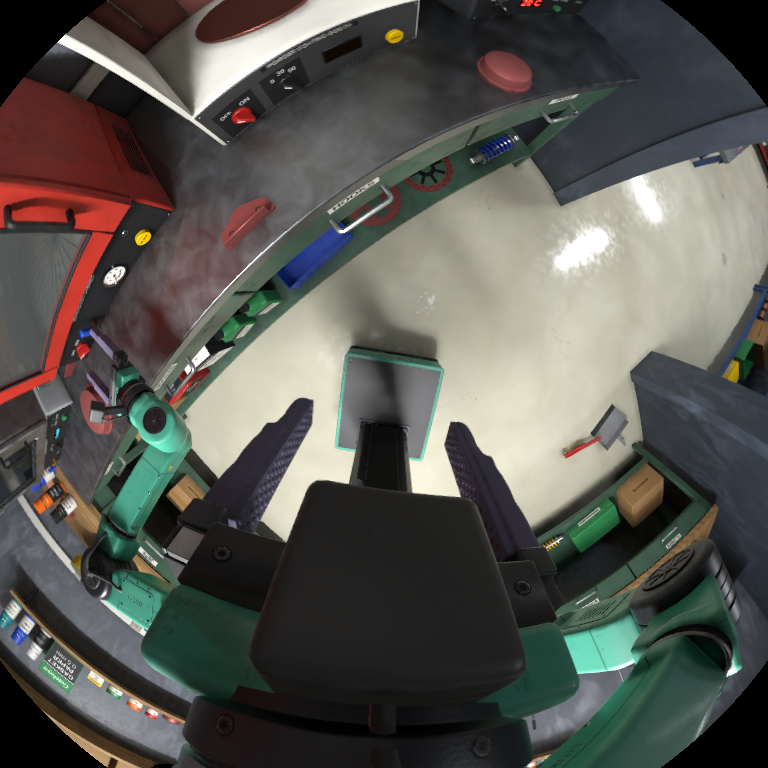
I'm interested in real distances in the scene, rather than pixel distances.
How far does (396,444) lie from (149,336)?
0.851 metres

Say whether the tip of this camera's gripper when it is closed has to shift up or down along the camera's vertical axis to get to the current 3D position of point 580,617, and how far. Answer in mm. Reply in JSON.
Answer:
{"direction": "down", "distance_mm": 231}

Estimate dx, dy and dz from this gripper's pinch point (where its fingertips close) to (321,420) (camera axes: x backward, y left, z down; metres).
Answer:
(-1.281, 0.322, 0.166)

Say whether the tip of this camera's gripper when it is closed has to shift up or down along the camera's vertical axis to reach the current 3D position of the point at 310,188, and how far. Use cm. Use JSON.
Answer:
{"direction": "up", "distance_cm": 32.7}

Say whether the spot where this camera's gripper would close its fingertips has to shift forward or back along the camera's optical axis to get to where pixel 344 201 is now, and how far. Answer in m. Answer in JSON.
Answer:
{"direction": "forward", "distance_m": 0.263}

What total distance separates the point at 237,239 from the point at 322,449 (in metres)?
1.277

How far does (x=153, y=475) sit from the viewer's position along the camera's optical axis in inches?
12.99

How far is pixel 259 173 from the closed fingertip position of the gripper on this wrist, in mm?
460

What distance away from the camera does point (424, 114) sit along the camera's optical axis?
314 mm

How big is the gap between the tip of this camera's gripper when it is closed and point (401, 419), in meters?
1.016

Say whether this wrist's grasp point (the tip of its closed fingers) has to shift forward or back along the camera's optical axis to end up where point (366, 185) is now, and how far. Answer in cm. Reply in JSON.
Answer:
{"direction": "forward", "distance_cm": 24.9}

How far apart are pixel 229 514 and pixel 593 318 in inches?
67.81

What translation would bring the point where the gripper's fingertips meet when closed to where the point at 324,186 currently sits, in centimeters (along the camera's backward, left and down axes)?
(-19.3, 9.0, -32.8)

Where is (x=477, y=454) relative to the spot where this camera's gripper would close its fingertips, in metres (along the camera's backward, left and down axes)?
(0.039, -0.047, 0.010)

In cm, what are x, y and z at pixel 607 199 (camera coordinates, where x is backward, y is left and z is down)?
(-102.0, -126.9, -104.8)

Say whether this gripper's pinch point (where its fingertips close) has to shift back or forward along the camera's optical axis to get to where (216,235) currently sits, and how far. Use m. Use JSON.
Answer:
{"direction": "forward", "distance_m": 0.214}

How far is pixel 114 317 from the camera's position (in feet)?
1.380

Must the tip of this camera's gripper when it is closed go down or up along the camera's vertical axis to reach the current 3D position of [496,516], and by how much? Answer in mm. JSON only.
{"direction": "down", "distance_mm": 24}

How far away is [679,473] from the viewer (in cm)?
109.1

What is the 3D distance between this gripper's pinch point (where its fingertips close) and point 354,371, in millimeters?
956
